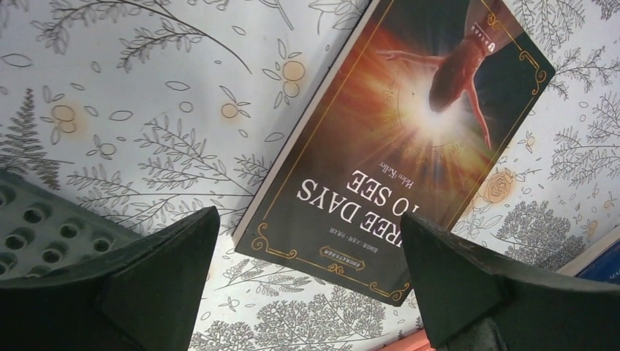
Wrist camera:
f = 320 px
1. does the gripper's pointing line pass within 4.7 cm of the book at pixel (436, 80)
no
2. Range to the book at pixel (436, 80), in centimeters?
19.5 cm
